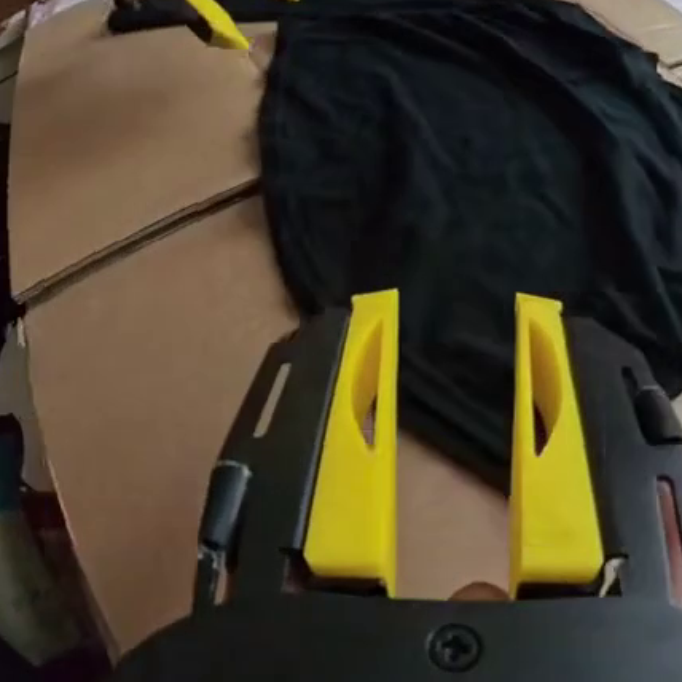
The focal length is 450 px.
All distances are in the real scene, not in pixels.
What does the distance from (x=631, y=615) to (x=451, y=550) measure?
210mm

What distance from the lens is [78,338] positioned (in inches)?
12.33

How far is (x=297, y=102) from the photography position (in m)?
0.385

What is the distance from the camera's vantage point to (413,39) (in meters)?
0.429

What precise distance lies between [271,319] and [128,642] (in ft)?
0.744

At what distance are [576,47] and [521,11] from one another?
9.3cm

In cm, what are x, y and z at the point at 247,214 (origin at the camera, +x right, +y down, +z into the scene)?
(-7.6, -9.8, 34.8)

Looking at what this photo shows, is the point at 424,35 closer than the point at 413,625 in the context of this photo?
No

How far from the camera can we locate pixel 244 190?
0.359 metres

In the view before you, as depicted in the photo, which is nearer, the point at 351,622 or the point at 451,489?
the point at 351,622

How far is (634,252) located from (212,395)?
0.323 meters

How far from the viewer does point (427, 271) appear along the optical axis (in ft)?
0.994

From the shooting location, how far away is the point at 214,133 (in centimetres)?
38.7

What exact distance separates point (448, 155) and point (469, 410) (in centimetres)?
22.2

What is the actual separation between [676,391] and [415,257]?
212mm

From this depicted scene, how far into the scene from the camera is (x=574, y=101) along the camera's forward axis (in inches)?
14.24

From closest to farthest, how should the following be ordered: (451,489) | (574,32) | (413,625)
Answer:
(413,625), (451,489), (574,32)

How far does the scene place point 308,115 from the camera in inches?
14.89

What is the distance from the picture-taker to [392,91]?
39.0 cm

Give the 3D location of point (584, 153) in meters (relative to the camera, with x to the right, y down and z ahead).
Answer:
(0.218, -0.173, 0.344)

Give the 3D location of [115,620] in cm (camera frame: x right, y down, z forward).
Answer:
(-14.6, 16.7, 23.2)

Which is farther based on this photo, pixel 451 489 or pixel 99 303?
pixel 99 303

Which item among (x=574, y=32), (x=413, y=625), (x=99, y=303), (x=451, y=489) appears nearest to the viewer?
(x=413, y=625)
